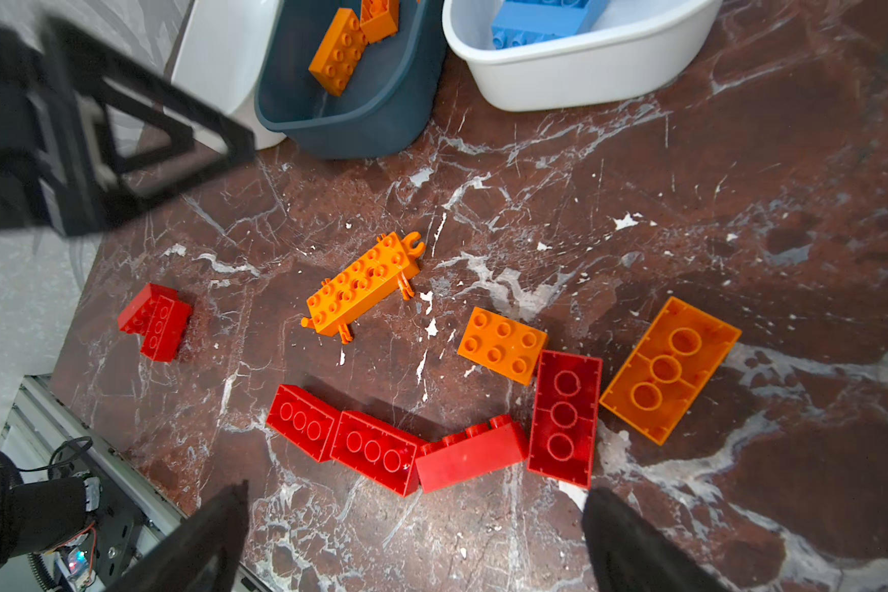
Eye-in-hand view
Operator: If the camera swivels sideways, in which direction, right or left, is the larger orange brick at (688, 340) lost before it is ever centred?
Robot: left
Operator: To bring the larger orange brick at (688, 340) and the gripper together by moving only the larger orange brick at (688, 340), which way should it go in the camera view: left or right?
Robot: left
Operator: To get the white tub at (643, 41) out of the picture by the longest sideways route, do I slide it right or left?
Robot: left
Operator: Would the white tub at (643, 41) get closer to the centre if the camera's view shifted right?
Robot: yes
